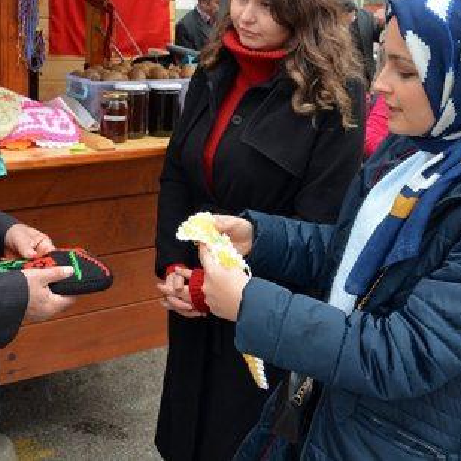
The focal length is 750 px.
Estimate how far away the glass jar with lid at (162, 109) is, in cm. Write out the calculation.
Edges: (165, 82), (163, 136)
Physical size ≈ 24.5 cm
Size in pixels = √((165 - 163)² + (136 - 82)²) = 54 px
Distance = focal length · physical size / size in pixels = 750 · 24.5 / 54 = 340.3 cm
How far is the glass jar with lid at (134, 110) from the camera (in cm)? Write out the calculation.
Edges: (130, 81), (134, 139)
Physical size ≈ 25.8 cm
Size in pixels = √((134 - 130)² + (139 - 81)²) = 58 px
Distance = focal length · physical size / size in pixels = 750 · 25.8 / 58 = 333.6 cm
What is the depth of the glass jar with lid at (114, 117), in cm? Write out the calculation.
Edges: (116, 91), (114, 143)
Physical size ≈ 22.6 cm
Size in pixels = √((116 - 114)² + (143 - 91)²) = 52 px
Distance = focal length · physical size / size in pixels = 750 · 22.6 / 52 = 326.0 cm
